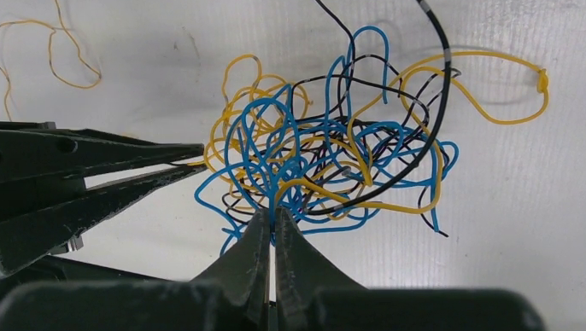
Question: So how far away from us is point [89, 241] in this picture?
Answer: approx. 40.9 cm

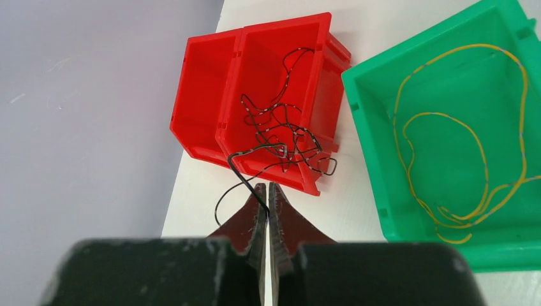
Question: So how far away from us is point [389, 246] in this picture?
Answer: approx. 3.3 cm

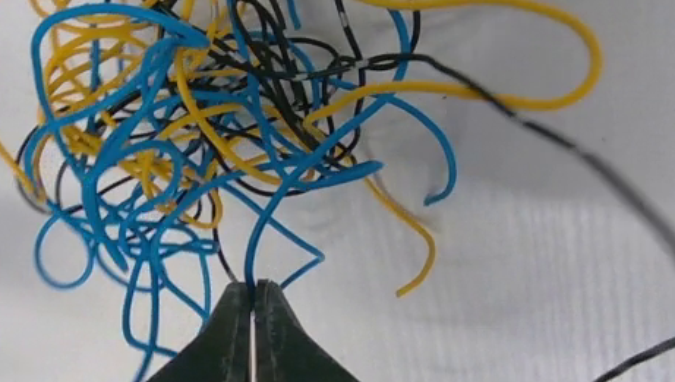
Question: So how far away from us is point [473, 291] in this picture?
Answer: approx. 18.9 cm

